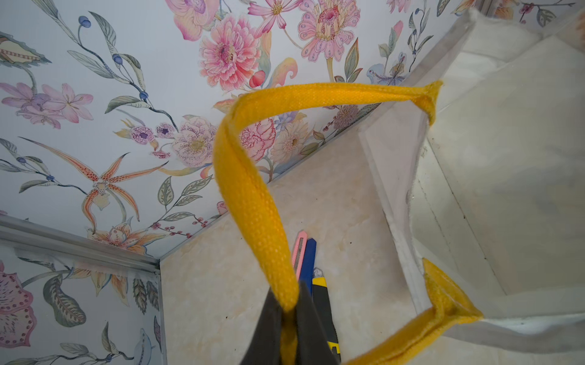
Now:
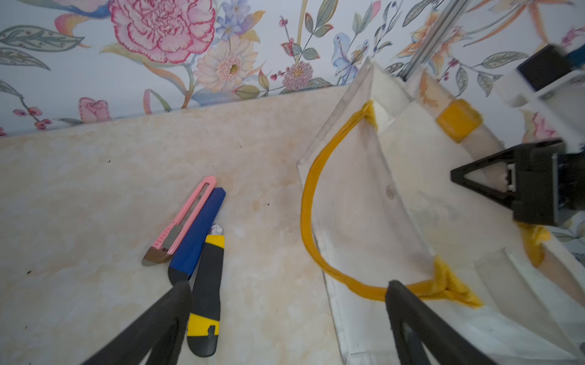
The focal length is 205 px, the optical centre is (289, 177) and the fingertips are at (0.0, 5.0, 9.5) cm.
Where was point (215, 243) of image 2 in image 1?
[319, 284]
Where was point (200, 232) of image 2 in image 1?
[307, 276]
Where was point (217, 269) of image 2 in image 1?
[326, 303]
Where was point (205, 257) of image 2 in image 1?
[316, 296]
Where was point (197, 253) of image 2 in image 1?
[309, 293]
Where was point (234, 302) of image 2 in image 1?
[345, 328]
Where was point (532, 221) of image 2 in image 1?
out of view
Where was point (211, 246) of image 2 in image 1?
[317, 286]
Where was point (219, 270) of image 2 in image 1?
[327, 304]
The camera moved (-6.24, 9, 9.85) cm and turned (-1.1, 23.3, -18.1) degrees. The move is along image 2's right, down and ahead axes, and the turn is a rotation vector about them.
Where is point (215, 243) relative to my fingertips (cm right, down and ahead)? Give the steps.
Same point in image 1: (319, 284)
Lens distortion: small, but non-square pixels can throw off triangulation
Estimated depth ≈ 32.0 cm
Right of the camera ≈ -11.5 cm
Down from the camera ≈ 9.6 cm
From the fingertips = (right, down, depth) − fingertips = (-11.5, 9.6, 32.0) − (0.0, 5.0, 9.5) = (-11.5, 4.6, 22.5) cm
Between the fingers? no
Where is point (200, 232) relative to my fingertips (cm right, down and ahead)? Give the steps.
Same point in image 1: (307, 276)
Lens distortion: small, but non-square pixels can throw off triangulation
Estimated depth ≈ 32.1 cm
Right of the camera ≈ -14.0 cm
Down from the camera ≈ 8.0 cm
From the fingertips = (right, down, depth) − fingertips = (-14.0, 8.0, 32.1) − (0.0, 5.0, 9.5) = (-14.0, 3.0, 22.6) cm
Between the fingers? no
